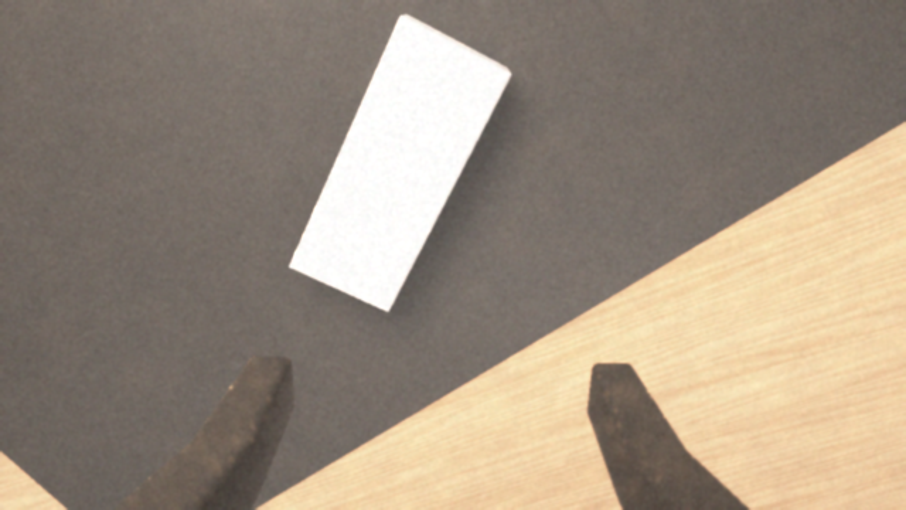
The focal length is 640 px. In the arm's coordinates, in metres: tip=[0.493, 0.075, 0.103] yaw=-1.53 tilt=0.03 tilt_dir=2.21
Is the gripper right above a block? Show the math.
Block: at (399, 162)
Going straight down, the gripper lands at: (452, 202)
Gap right in the image: about -0.018 m
Gap up in the image: about 0.023 m
Image right, in the arm's axes = (cos(yaw), sin(yaw)) = (cos(-1.53), sin(-1.53)) = (0.041, -0.999)
Image up, in the arm's axes = (-sin(yaw), cos(yaw)) = (0.999, 0.041)
Move = gap right * image right + gap up * image up = -0.018 * (0.041, -0.999) + 0.023 * (0.999, 0.041) = (0.022, 0.019) m
Target = tip + move = (0.493, 0.075) + (0.022, 0.019) = (0.515, 0.094) m
Length of the move = sqrt(0.022^2 + 0.019^2) = 0.029 m
Lined up (within 0.02 m)? 0.029 >= 0.02, so no
